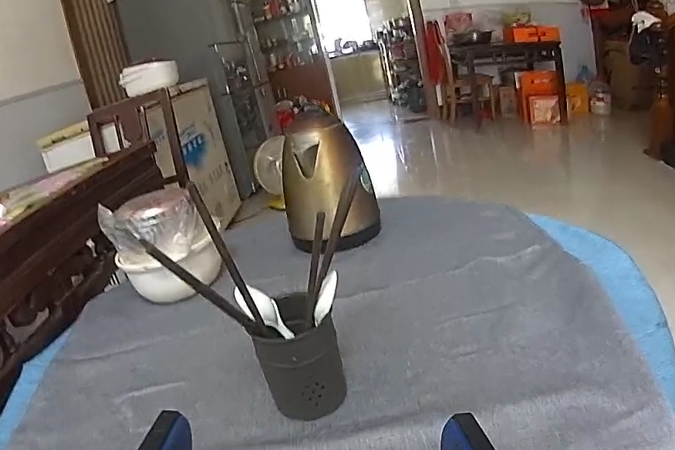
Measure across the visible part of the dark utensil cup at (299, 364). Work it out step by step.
True size: about 12.4 cm
Edges: (286, 295), (310, 420)
Size in pixels = sqrt((310 - 286)^2 + (420 - 295)^2) = 127 px
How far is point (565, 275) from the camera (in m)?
0.544
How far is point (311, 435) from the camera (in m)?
0.430
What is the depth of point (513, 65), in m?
3.824
